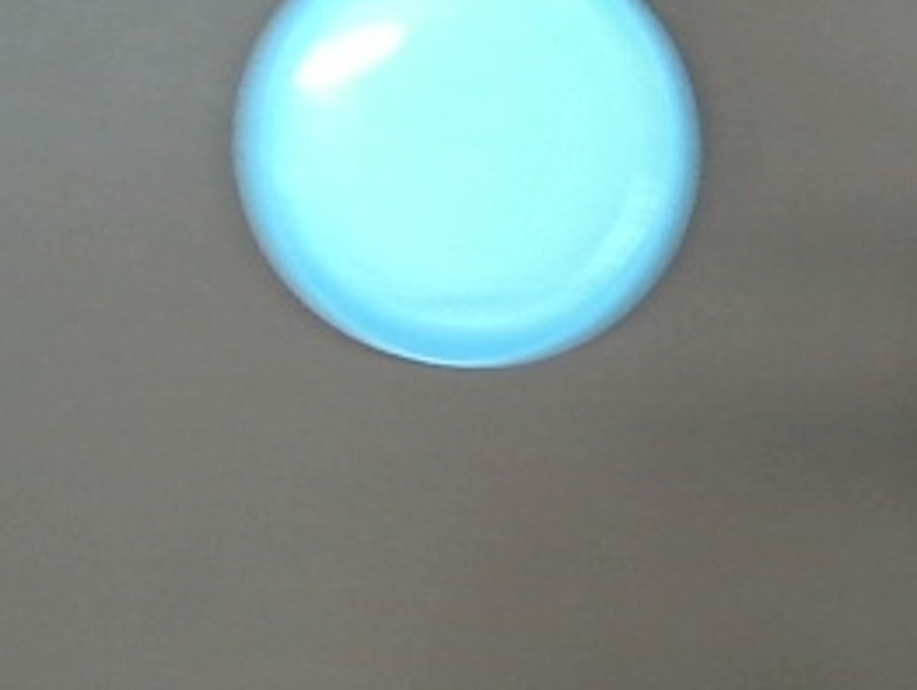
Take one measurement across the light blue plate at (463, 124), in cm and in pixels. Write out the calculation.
Physical span: about 19.5 cm
Opposite edges: (236, 145), (698, 145)
Apparent span = 698 - 236 = 462 px
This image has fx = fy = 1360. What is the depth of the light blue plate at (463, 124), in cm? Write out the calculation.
Distance from the camera = focal length * physical span / apparent span = 1360 * 19.5 / 462 = 57.4 cm
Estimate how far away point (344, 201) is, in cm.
58.5
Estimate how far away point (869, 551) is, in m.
0.628
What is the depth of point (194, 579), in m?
0.603
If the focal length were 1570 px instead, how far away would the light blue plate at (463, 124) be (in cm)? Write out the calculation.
Distance from the camera = focal length * physical span / apparent span = 1570 * 19.5 / 462 = 66.3 cm
